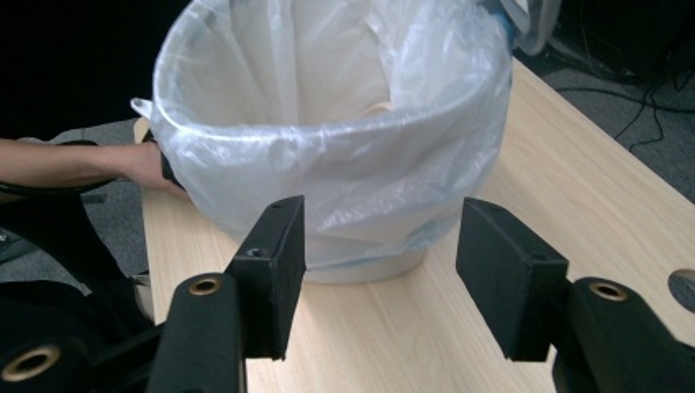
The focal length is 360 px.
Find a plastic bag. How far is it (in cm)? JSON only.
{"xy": [328, 164], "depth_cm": 18.7}
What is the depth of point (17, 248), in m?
1.203
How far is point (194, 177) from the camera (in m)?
0.191
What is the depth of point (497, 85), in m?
0.192
